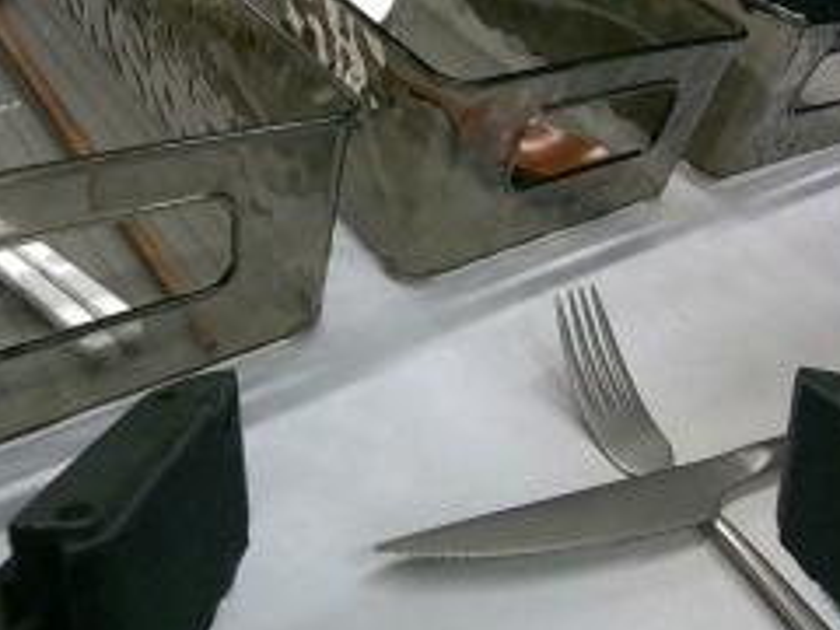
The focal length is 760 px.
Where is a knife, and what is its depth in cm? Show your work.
Location: (663, 502)
Opposite edges: (578, 490), (592, 544)
Size in pixels = sqrt((592 - 578)**2 + (544 - 490)**2) = 56 px
Actual size ~ 1.6 cm
Depth = focal length * actual size / size in pixels = 760 * 1.6 / 56 = 21.7 cm
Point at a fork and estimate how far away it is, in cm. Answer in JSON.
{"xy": [628, 435], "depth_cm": 23.4}
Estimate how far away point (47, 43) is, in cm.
31.1
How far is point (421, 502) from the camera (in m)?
0.205
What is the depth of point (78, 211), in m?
0.156
